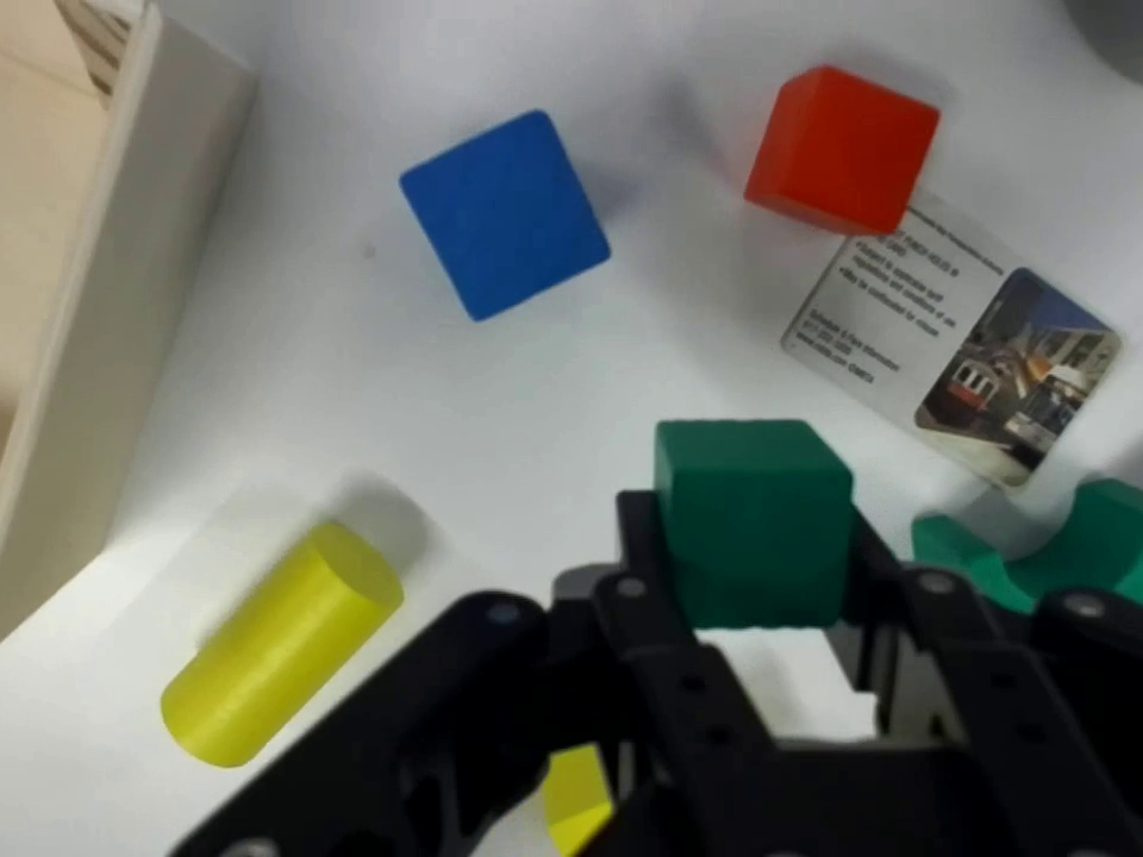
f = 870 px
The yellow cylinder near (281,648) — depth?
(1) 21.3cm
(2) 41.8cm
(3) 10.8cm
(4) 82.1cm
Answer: 1
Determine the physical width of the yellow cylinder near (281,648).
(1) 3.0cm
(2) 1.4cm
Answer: 1
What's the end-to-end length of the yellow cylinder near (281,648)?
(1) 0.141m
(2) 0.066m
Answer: 2
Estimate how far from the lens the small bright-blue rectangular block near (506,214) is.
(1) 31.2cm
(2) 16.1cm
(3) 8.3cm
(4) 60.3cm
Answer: 2
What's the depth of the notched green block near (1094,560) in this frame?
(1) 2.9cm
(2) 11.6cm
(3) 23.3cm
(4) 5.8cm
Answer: 3
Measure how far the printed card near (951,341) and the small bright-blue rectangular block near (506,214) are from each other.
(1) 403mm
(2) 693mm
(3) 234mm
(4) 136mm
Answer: 4
